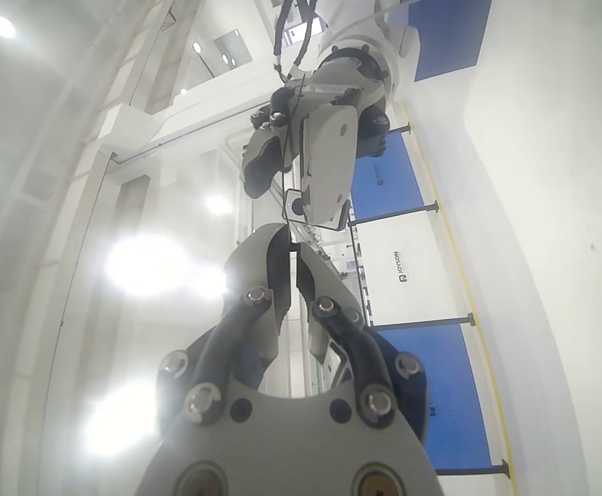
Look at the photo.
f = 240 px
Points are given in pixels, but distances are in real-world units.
Question: Give an estimate of the distance between the spot at pixel [143, 2] and the spot at pixel [166, 219].
Answer: About 5.72 m apart.

Question: Give an estimate of the distance between the spot at pixel [393, 241] and the spot at pixel [186, 392].
Answer: About 3.35 m apart.

Question: Give an estimate of the distance between the spot at pixel [255, 99] and the spot at pixel [481, 381].
Answer: About 5.35 m apart.

Question: Which one is closer up, the spot at pixel [255, 99] or the spot at pixel [481, 381]?
Answer: The spot at pixel [481, 381] is the nearer one.

Question: The spot at pixel [126, 74] is how far from the camera?
Answer: Roughly 4.48 m.

Question: How much further from the lens than the spot at pixel [393, 241] is the spot at pixel [143, 2]?
Answer: The gap is 2.03 m.

